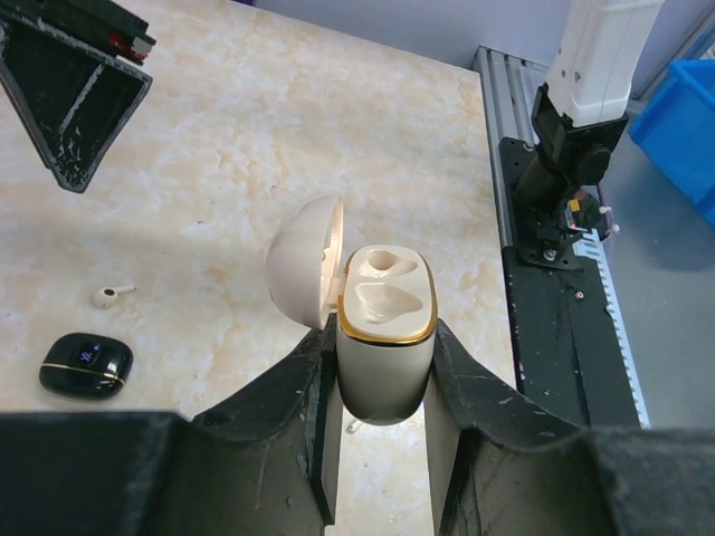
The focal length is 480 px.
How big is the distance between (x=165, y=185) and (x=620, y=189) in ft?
1.822

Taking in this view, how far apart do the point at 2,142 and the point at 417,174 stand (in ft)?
1.313

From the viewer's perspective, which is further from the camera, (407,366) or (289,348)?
(289,348)

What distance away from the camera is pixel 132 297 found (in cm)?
39.1

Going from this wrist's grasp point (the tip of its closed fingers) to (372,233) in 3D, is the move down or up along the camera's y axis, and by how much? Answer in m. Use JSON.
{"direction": "up", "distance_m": 0.053}

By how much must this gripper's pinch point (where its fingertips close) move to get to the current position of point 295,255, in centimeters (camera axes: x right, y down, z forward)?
(-2.2, -2.2, -3.5)

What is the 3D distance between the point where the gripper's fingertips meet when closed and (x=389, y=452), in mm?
253

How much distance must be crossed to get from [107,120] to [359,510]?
29.7 cm

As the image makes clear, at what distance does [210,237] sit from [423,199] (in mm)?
230

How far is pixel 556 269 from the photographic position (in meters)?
0.510

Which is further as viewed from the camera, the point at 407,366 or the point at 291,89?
the point at 291,89

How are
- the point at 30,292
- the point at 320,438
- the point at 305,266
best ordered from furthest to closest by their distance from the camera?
1. the point at 30,292
2. the point at 305,266
3. the point at 320,438

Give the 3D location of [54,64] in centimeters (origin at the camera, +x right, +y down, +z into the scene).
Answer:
(-14.6, -9.8, 23.7)

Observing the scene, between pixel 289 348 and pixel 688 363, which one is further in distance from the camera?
pixel 688 363

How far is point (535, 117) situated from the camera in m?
0.483

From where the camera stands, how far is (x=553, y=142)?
0.459m

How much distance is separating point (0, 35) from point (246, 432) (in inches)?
9.43

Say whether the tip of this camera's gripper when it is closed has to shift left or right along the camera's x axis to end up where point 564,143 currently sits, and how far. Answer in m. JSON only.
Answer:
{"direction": "right", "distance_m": 0.186}

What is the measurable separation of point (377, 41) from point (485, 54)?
17.0 centimetres

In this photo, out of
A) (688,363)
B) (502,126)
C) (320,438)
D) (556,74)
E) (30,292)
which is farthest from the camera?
(502,126)

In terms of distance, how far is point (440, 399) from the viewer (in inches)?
3.60

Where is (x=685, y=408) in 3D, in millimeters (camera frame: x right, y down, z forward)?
(320, 137, 451)

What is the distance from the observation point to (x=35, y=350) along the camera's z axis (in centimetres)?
35.3

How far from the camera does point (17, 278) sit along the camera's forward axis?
378mm

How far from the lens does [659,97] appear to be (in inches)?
25.28

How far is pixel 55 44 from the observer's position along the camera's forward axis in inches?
9.17

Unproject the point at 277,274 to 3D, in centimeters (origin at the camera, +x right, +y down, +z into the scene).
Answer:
(-1.9, 0.1, 11.6)
